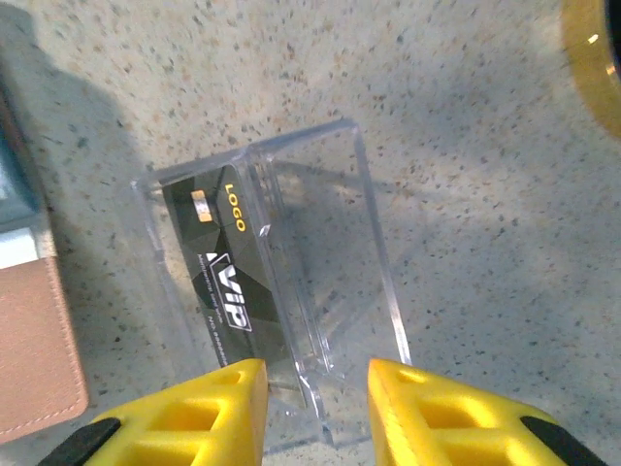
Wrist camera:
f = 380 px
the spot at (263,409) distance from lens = 0.086 meters.
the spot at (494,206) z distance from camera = 0.196 meters.
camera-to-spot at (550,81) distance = 0.194 meters.
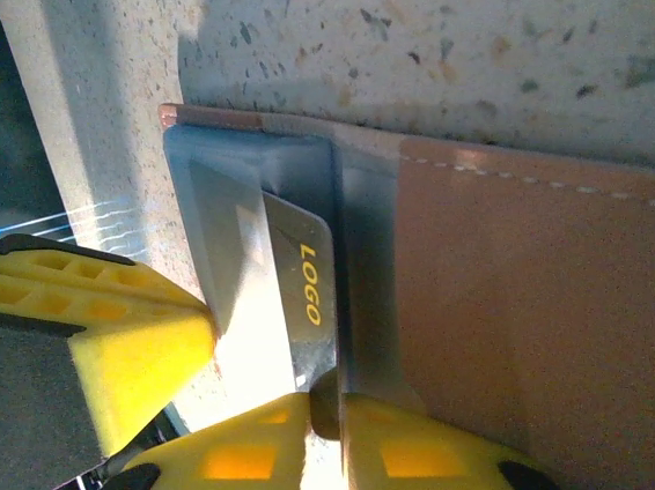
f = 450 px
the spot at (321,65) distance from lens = 0.081 meters.
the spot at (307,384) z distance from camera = 0.097 meters.
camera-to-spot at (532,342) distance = 0.061 meters.
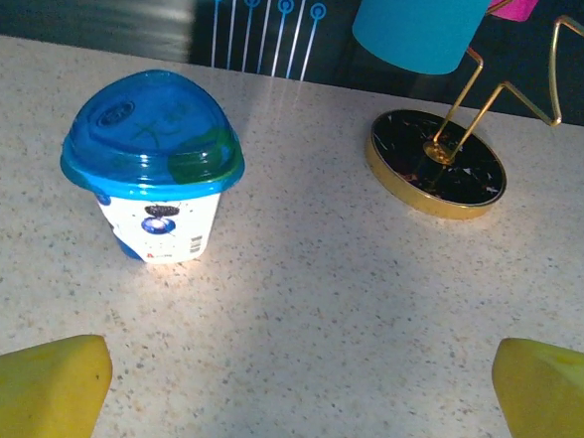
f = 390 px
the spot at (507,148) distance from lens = 0.488 meters.
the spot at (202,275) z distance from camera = 0.286 meters.
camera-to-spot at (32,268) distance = 0.260 meters.
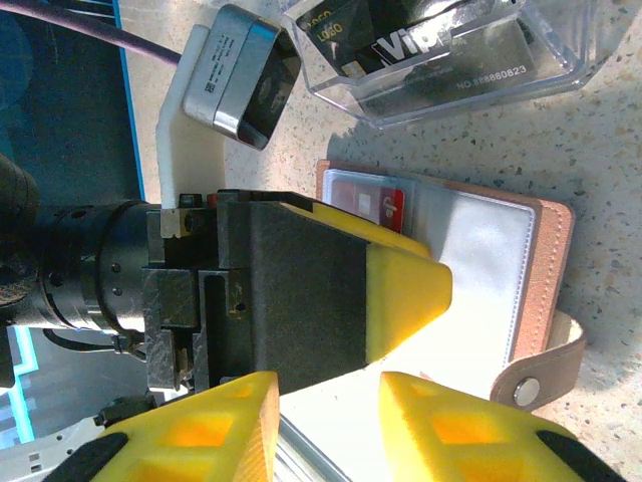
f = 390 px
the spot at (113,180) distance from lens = 0.688 meters.
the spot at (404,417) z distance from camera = 0.068 meters.
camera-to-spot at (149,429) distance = 0.065 meters.
